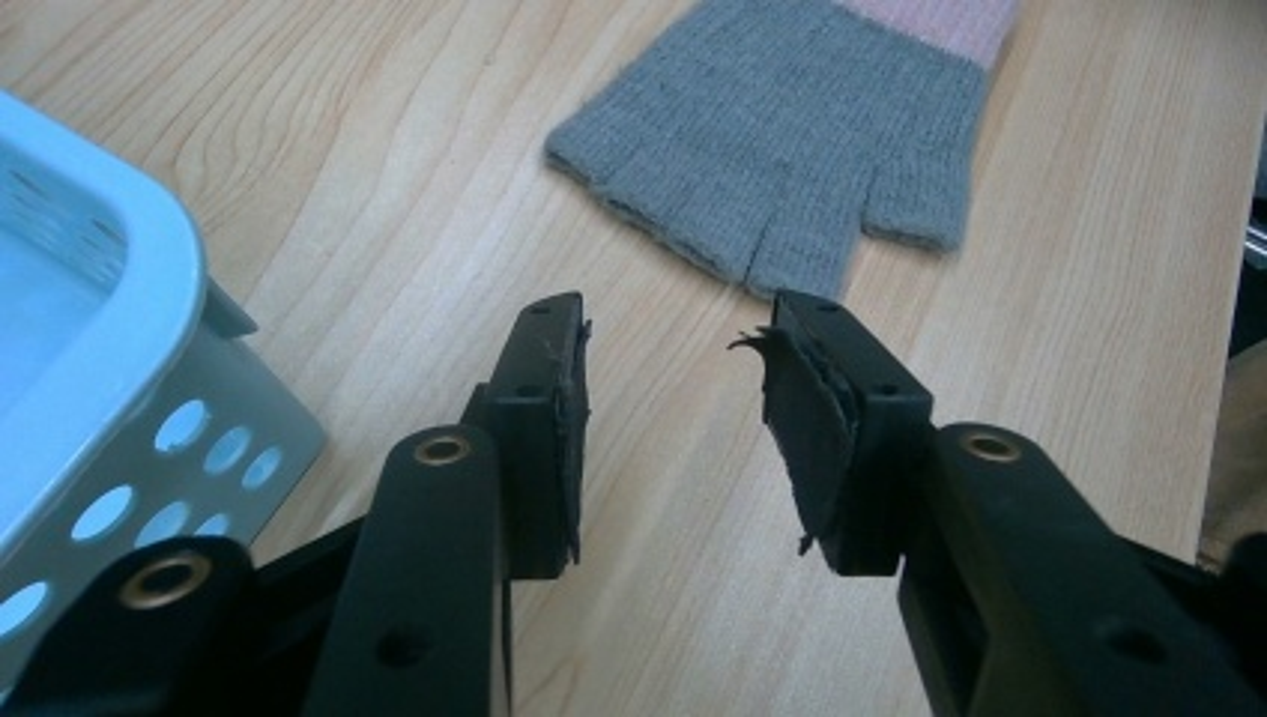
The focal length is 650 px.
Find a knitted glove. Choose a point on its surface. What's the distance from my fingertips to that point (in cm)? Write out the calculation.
Where the fingertips would meet: pixel (689, 401), depth ≈ 11.4 cm
Knitted glove: pixel (775, 138), depth ≈ 19.8 cm
Ahead = object depth - fingertip depth = 19.8 - 11.4 = 8.4 cm
Right of the fingertips ≈ 3.4 cm
Down from the fingertips ≈ -7.5 cm
Distance = √(ahead² + right² + down²) = √(8.4² + 3.4² + (-7.5)²) = 11.8 cm
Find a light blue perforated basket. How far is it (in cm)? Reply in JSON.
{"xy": [159, 440], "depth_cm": 9.4}
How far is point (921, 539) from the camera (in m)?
0.078
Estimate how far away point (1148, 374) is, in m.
0.181
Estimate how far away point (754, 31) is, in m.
0.218
